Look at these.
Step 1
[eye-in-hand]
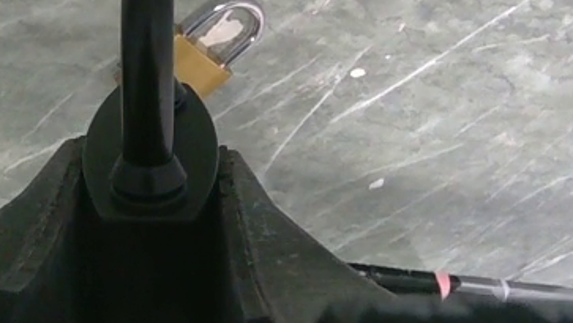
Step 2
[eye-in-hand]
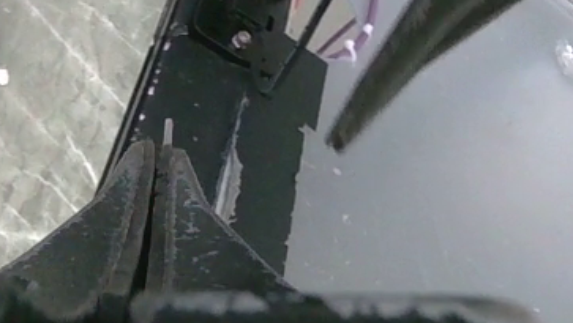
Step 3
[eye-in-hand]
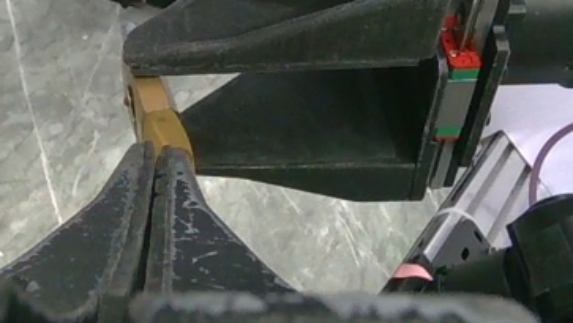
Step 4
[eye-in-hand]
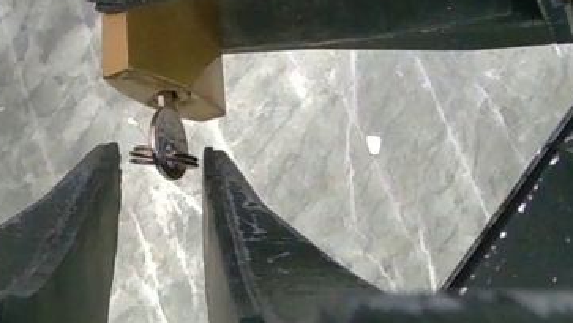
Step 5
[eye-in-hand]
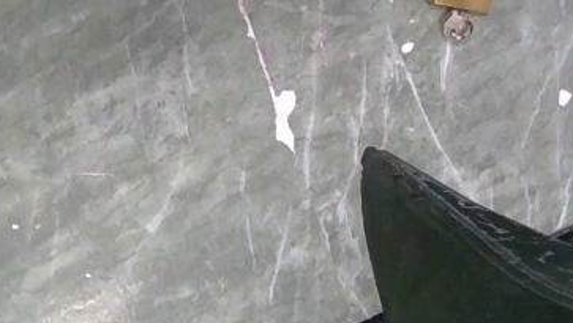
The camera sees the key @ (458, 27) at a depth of 15.9 inches.
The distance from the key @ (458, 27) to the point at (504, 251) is 13.0 inches.
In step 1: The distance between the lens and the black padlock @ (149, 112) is 4.1 inches.
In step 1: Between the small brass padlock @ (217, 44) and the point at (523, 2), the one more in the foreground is the small brass padlock @ (217, 44).
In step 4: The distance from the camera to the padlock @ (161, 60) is 5.3 inches.
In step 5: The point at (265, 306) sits 14.9 inches from the camera.
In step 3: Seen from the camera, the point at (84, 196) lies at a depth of 14.2 inches.
